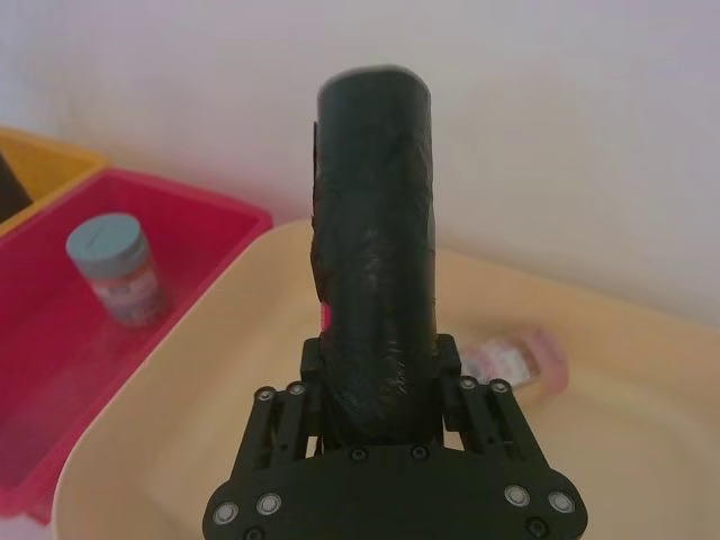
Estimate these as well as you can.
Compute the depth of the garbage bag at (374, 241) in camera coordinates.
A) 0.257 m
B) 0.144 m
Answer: B
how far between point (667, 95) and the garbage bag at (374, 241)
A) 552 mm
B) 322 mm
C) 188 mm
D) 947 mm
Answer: C
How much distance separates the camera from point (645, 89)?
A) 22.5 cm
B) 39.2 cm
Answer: A
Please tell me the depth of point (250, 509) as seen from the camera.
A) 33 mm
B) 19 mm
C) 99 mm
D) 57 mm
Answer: C
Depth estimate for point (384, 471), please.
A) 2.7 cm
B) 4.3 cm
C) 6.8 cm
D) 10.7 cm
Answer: D
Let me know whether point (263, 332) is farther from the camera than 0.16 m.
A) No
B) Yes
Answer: B
